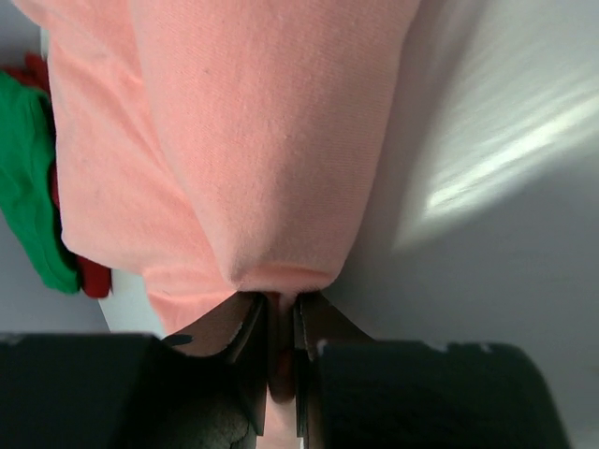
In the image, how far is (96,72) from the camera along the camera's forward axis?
176 mm

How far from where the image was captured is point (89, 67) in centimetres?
17.8

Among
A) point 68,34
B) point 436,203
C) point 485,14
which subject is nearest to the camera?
point 485,14

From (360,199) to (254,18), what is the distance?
53 mm

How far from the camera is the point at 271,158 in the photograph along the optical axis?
0.308ft

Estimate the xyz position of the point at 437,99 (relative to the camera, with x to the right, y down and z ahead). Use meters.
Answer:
(0.035, -0.032, 0.090)

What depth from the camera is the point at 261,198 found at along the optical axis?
0.320 feet

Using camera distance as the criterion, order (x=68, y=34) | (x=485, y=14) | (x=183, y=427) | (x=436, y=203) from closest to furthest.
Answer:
(x=183, y=427) < (x=485, y=14) < (x=436, y=203) < (x=68, y=34)

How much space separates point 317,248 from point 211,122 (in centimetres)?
4.6

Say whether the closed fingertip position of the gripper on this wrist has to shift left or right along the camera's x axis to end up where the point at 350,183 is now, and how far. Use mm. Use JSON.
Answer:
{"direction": "right", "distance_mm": 20}

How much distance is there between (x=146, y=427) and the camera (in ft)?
0.114

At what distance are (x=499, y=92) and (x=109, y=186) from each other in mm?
183

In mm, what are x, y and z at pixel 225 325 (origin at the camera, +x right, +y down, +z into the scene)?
(-17, 22, 83)

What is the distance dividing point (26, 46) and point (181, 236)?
36.5 centimetres

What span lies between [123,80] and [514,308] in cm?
17.7

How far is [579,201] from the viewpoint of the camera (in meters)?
0.075

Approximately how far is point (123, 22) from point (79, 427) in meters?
0.171

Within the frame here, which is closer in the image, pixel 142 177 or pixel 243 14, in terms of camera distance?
pixel 243 14

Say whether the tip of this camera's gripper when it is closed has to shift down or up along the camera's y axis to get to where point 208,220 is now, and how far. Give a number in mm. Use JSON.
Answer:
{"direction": "up", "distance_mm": 20}

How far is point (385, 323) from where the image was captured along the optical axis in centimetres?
12.2

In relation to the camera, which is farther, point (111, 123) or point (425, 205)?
point (111, 123)

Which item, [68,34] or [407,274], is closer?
[407,274]

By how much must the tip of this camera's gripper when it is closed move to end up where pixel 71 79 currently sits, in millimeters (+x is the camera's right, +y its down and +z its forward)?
(-110, -94, 36)

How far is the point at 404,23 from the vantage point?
8.6 cm

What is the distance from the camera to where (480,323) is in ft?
0.321

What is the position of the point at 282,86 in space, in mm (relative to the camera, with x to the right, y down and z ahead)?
(-4, -34, 88)

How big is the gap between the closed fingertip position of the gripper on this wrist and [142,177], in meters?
0.084
